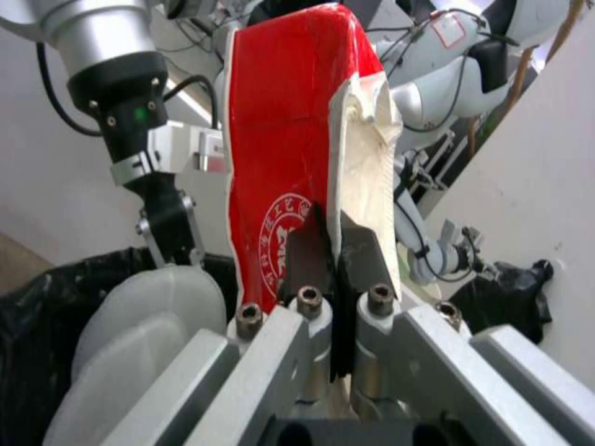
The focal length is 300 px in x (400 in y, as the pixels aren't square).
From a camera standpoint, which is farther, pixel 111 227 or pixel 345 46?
pixel 111 227

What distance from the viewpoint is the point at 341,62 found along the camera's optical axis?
4.47 inches

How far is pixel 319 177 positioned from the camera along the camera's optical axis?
0.410ft

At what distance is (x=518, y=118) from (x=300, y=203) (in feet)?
5.932

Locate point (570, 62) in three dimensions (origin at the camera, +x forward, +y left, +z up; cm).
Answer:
(136.5, -124.0, 55.1)

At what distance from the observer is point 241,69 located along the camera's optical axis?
140 mm

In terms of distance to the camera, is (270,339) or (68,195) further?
(68,195)

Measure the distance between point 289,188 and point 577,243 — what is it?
1364 mm

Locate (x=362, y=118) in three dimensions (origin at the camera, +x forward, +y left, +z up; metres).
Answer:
(0.119, -0.026, 0.031)

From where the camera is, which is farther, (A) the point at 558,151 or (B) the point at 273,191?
(A) the point at 558,151

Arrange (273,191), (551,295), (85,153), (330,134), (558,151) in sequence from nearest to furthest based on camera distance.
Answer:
(330,134) → (273,191) → (85,153) → (551,295) → (558,151)

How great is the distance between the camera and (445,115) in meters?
0.767

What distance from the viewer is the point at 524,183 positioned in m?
1.342

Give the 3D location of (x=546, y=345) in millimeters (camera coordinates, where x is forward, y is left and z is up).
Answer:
(1012, -843, -309)

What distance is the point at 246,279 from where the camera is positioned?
0.150 metres

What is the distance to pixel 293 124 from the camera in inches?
5.10

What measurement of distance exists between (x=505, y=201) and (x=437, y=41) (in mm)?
845

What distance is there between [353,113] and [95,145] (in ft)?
1.858

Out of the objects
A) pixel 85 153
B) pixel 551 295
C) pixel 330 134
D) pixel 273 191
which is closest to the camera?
pixel 330 134

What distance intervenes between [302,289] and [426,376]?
3.7cm

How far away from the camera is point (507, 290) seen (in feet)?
3.705

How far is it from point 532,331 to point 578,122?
71.0 centimetres

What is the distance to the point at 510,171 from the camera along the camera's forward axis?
142.8 centimetres
